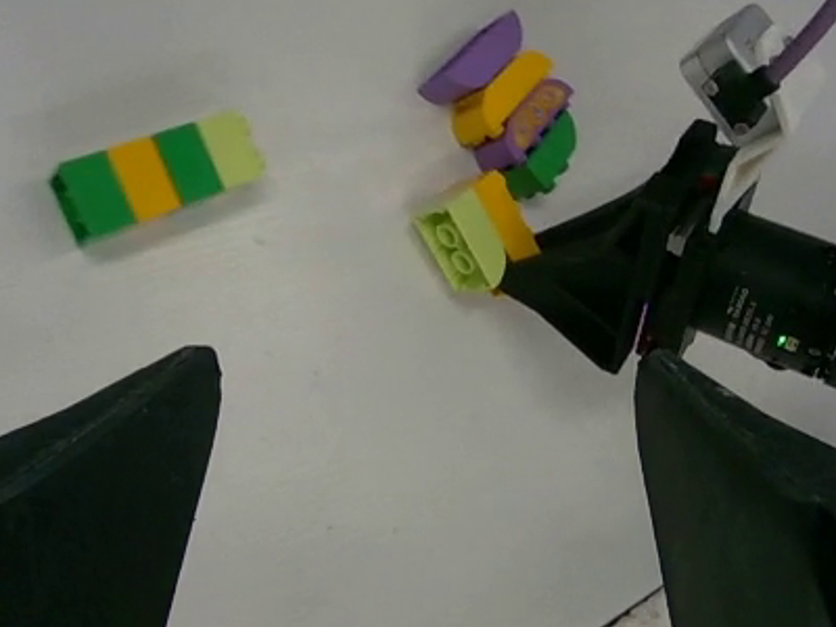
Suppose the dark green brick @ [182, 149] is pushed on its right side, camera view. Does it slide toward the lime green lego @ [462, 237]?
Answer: no
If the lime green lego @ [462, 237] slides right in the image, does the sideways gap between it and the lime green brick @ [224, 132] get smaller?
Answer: no
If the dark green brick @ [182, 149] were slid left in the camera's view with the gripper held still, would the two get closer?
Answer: no
